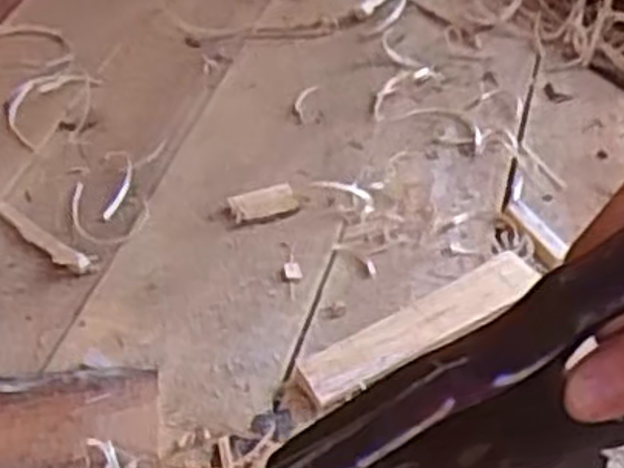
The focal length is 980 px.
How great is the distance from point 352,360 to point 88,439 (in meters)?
0.14

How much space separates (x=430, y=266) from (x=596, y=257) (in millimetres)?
345

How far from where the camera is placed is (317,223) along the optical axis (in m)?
0.61

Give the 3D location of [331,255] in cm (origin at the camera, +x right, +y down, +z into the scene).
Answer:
(1.1, 1.3, 58.7)

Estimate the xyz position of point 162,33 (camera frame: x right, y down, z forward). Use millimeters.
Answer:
(-115, -152, 769)

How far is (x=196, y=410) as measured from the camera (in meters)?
0.49

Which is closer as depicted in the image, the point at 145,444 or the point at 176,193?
the point at 145,444

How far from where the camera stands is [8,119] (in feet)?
2.16

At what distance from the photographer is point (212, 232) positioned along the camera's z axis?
23.58 inches

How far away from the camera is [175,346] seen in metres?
0.53

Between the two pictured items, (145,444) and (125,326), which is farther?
(125,326)

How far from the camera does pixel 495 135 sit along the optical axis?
2.216 feet

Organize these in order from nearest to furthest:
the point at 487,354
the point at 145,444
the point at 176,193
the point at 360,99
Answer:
the point at 487,354 < the point at 145,444 < the point at 176,193 < the point at 360,99

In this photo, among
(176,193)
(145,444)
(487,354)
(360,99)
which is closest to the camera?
(487,354)

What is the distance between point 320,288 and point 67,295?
0.478 ft

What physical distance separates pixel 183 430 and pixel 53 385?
69mm

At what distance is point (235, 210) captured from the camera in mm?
602

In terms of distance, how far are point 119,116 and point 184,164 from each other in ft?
0.26

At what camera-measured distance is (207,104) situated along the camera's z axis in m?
0.70

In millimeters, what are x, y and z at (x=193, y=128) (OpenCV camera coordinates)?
(-81, -70, 675)

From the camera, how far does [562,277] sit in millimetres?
235

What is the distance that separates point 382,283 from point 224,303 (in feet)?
0.30

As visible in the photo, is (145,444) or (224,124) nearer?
(145,444)
